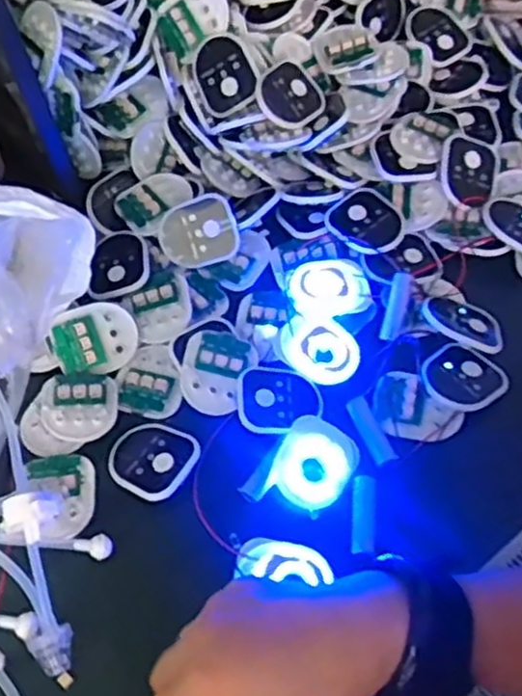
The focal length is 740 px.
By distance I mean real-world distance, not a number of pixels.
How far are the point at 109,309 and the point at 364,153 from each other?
240 mm

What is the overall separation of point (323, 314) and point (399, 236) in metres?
0.092

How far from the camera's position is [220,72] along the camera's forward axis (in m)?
0.575

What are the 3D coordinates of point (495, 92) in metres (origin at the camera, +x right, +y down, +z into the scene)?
(0.209, -0.228, 0.677)

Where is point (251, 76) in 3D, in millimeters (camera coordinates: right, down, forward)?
(-8, -206, 568)

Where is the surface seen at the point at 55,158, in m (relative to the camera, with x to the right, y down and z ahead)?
(-0.154, -0.142, 0.553)

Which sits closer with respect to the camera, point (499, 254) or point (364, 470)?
point (364, 470)

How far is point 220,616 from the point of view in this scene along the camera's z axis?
0.345 m

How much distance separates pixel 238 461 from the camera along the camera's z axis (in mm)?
474

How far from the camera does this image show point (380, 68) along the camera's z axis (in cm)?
60.5

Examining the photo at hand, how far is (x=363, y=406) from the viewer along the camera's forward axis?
19.76 inches

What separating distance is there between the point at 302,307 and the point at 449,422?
0.129 m

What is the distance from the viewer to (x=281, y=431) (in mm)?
481

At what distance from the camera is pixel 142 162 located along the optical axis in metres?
0.587

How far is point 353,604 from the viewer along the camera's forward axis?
1.101 feet

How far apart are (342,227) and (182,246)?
122 millimetres

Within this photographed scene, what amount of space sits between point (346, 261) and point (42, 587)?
1.030ft

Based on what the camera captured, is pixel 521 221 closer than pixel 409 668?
No

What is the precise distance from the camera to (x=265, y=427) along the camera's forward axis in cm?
48.4

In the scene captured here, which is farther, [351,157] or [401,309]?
[351,157]

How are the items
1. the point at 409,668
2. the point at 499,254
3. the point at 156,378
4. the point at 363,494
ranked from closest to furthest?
the point at 409,668 < the point at 363,494 < the point at 156,378 < the point at 499,254

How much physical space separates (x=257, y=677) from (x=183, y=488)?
0.159 m

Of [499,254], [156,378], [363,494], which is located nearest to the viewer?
[363,494]
